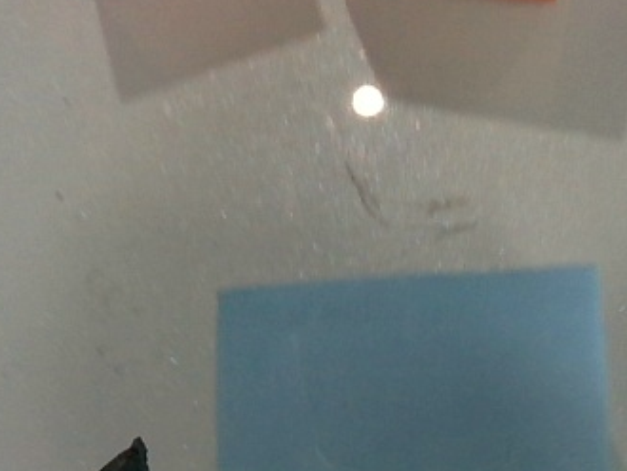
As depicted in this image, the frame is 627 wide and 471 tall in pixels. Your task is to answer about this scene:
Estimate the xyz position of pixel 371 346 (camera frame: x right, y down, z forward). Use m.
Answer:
(0.009, 0.017, 0.112)

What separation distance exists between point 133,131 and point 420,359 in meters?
0.13

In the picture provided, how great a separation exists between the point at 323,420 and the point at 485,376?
0.96 inches

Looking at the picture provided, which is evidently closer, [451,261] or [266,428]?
[266,428]

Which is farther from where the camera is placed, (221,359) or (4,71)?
(4,71)

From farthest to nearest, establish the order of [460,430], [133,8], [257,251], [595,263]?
1. [133,8]
2. [257,251]
3. [595,263]
4. [460,430]

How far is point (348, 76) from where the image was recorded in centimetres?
19.9

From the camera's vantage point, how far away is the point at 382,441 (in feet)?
0.35

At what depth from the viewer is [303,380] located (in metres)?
0.11

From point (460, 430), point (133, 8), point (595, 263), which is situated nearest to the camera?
point (460, 430)

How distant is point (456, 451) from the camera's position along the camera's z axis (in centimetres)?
10.4

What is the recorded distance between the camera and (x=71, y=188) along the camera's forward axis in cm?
21.1

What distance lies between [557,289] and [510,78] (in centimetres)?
9.4

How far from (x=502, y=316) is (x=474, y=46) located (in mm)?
104

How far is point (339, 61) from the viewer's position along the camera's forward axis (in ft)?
0.66

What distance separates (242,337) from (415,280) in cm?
2.8

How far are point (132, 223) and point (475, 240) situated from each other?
9.0 centimetres

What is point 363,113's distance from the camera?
195 millimetres

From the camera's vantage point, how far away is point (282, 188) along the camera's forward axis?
7.67 inches

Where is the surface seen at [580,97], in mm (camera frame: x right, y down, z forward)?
(65, -34, 183)

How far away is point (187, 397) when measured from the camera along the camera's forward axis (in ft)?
0.61

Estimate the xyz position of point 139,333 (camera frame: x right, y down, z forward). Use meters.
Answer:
(-0.044, 0.025, 0.194)
